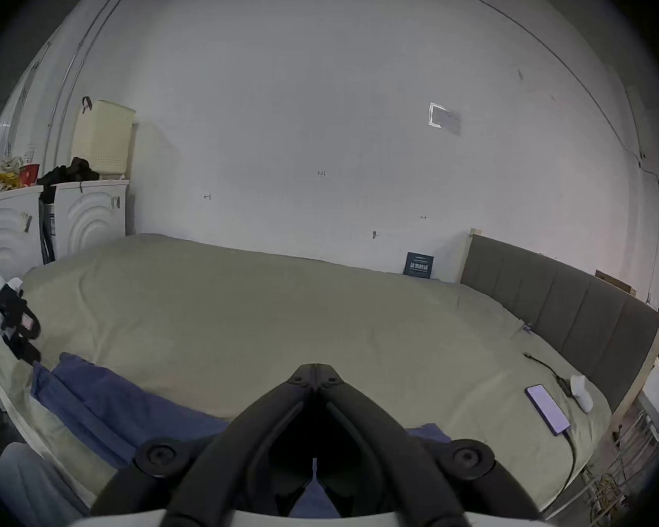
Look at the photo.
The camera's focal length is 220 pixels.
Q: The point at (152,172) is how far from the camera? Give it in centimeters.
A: 106.0
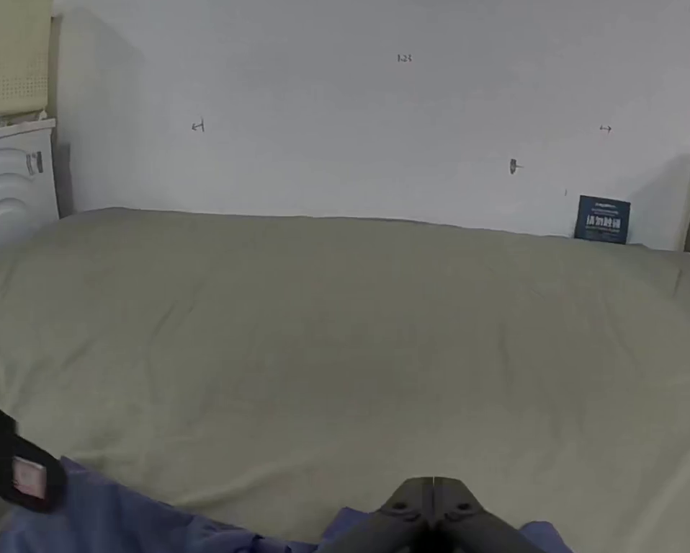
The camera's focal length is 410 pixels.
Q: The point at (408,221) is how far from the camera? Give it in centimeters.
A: 113.7
